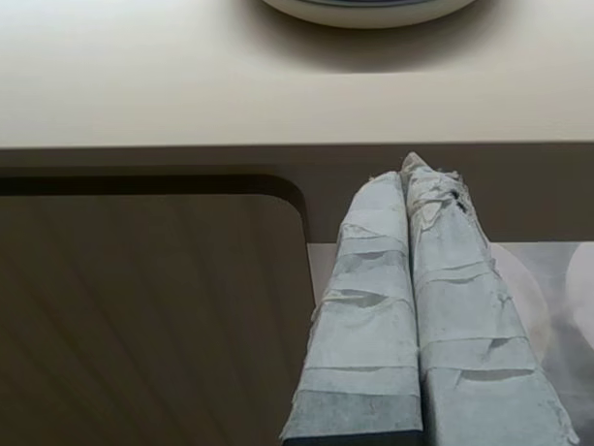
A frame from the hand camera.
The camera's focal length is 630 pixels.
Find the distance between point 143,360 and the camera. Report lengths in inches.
21 inches.

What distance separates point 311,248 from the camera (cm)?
40 centimetres.

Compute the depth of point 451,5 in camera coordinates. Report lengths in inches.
14 inches.

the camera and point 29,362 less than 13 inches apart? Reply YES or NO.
NO.

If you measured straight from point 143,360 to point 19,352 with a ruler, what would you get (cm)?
10 centimetres.

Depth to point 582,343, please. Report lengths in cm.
67 centimetres.

